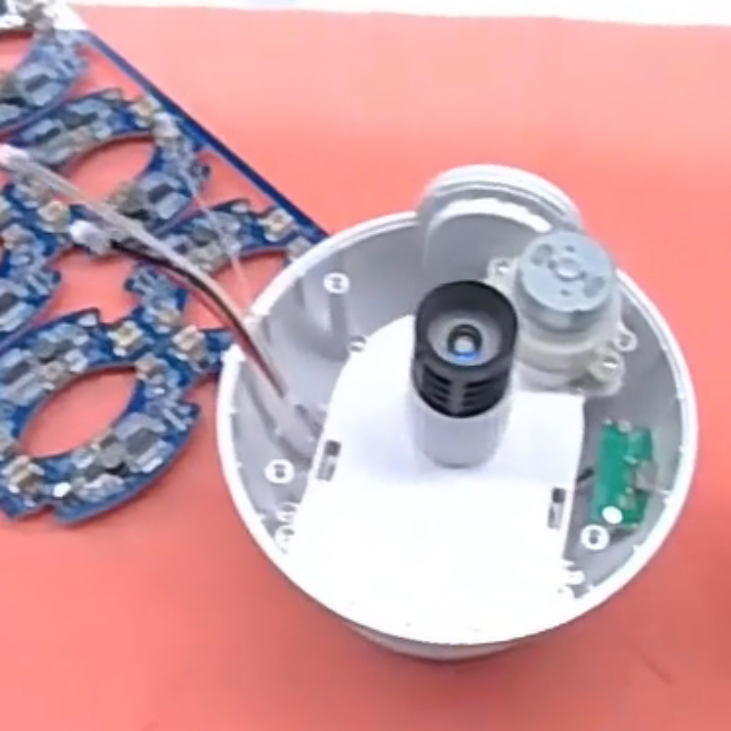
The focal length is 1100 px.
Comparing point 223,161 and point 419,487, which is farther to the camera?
point 223,161

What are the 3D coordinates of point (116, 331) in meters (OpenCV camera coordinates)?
(-0.080, -0.011, 0.366)

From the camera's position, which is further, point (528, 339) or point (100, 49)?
point (100, 49)

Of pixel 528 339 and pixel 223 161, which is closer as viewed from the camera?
pixel 528 339

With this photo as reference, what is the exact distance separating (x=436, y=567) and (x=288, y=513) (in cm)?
3.9

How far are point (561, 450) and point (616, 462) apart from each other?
0.02m

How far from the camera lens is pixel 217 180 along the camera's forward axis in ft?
1.31

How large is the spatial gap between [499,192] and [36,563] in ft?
0.57

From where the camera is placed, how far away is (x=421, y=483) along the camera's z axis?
0.905ft

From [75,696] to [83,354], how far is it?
0.11 m

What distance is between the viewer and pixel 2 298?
375 mm

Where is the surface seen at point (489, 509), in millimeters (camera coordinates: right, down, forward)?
(31, 36, 272)

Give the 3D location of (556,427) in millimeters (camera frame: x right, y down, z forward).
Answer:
(49, 16, 282)

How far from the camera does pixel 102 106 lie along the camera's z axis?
413 millimetres

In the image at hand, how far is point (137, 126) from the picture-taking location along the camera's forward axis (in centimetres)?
41.1

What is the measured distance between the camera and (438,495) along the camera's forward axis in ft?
0.90

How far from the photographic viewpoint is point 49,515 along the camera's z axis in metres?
0.34

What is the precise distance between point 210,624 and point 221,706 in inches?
0.94

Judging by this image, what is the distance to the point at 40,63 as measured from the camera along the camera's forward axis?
1.388ft

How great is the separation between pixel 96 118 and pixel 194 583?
0.18 meters

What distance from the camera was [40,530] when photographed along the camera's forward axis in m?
0.34
